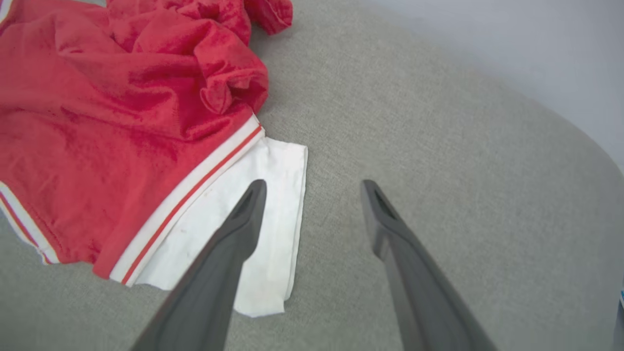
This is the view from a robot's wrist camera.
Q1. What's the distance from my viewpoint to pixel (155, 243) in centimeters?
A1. 18.4 centimetres

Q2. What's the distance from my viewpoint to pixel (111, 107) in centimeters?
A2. 19.4 centimetres

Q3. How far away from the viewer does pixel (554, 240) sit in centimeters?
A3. 22.6 centimetres

